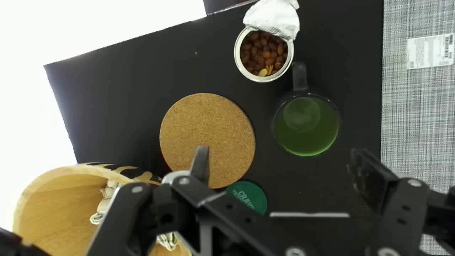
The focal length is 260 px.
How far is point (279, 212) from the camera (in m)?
0.496
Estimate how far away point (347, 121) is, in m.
0.433
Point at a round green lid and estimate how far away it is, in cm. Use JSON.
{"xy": [249, 193], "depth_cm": 49.7}
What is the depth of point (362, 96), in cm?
41.9
